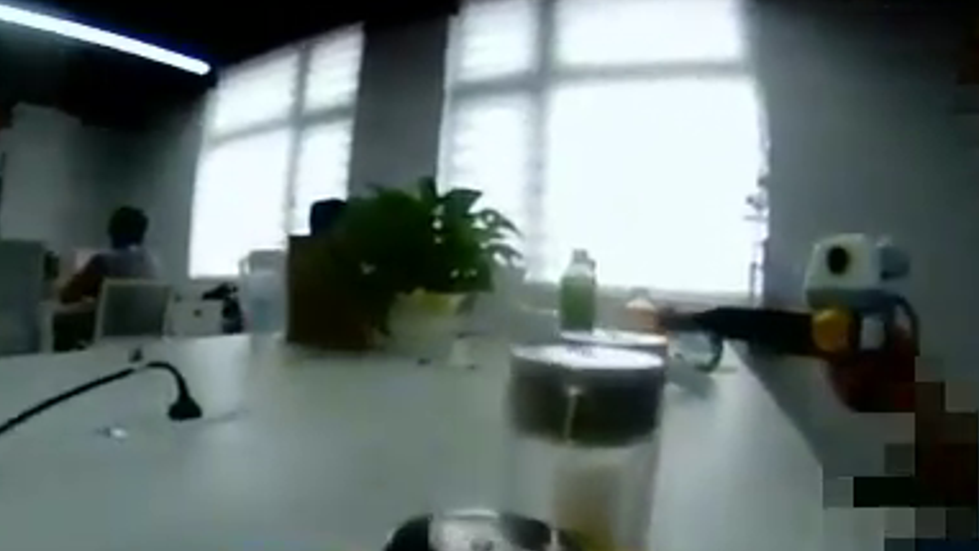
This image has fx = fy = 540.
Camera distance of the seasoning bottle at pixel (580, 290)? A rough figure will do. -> 879 mm
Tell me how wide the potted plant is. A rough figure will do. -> 343 mm
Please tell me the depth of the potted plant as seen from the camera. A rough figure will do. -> 1067 mm
